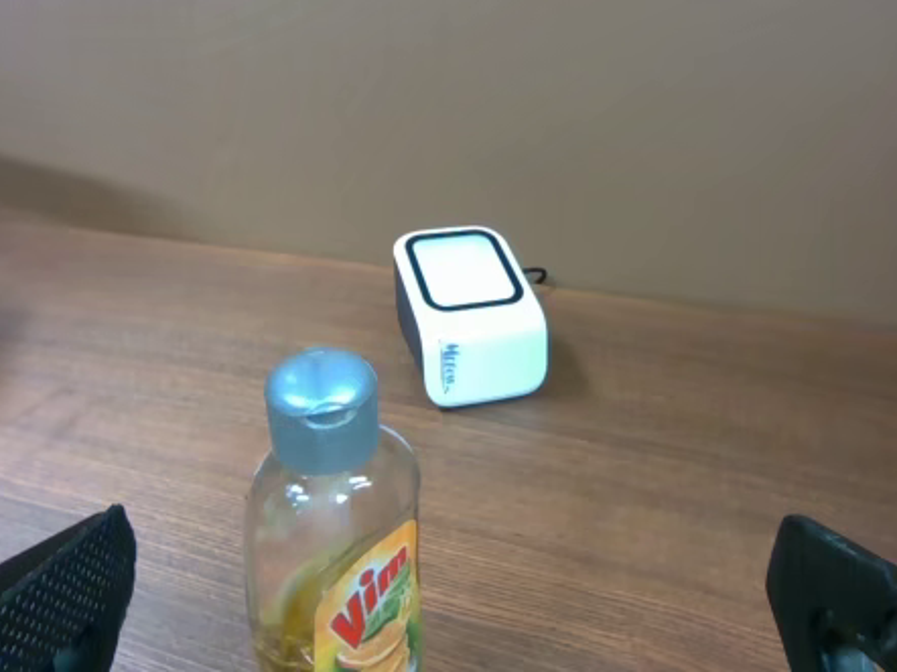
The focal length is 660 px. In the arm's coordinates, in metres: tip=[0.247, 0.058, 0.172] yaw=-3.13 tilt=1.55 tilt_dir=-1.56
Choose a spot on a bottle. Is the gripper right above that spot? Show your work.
Bottle: at (333, 610)
Where the gripper would land: below the image
Offset right in the image ≈ -0.034 m
Offset up in the image ≈ 0.065 m
Image right, in the arm's axes = (cos(yaw), sin(yaw)) = (cos(-3.13), sin(-3.13)) = (-1.000, -0.012)
Image up, in the arm's axes = (-sin(yaw), cos(yaw)) = (0.012, -1.000)
Move = offset right × image right + offset up × image up = -0.034 × (-1.000, -0.012) + 0.065 × (0.012, -1.000) = (0.035, -0.065) m
Goal = tip + move = (0.247, 0.058) + (0.035, -0.065) = (0.282, -0.007) m
Length of the move = √(0.035² + (-0.065)²) = 0.074 m
Lined up (within 0.02 m)? 0.074 ≥ 0.02, so no
